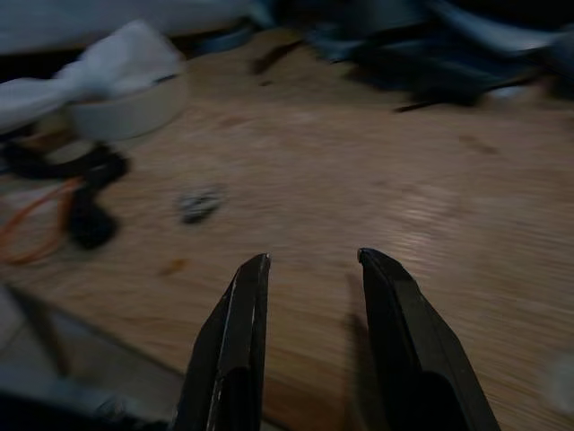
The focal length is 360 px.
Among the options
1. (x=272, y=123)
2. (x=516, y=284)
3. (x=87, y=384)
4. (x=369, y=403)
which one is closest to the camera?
(x=369, y=403)

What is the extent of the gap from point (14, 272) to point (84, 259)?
27 mm

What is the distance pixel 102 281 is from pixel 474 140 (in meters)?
0.196

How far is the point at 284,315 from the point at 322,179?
0.082 meters

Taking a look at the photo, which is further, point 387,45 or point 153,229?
point 387,45

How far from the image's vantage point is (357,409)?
0.097 m

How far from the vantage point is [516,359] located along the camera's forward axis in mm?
106

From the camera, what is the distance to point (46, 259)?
149 millimetres

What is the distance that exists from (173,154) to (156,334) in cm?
11.5

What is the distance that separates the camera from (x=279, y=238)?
0.151m

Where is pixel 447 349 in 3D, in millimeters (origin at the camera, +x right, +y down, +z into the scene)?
(31, 27, 70)

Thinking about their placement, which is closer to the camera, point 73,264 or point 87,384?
point 73,264

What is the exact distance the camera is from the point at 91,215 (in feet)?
0.514

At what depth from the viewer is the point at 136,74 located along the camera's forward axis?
0.221 meters

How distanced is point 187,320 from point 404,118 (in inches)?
6.78

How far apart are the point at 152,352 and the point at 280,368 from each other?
42 millimetres

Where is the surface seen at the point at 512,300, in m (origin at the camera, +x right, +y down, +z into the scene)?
(0.076, 0.030, 0.122)

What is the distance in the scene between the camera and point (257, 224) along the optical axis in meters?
0.158

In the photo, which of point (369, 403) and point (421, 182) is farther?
point (421, 182)

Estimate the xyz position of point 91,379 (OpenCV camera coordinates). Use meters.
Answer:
(-0.440, 0.378, 0.816)

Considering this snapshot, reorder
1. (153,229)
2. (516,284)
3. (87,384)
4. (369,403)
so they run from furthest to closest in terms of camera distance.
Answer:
(87,384) > (153,229) > (516,284) > (369,403)

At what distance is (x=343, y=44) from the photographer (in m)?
0.297

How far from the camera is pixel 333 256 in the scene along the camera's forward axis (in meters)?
0.142
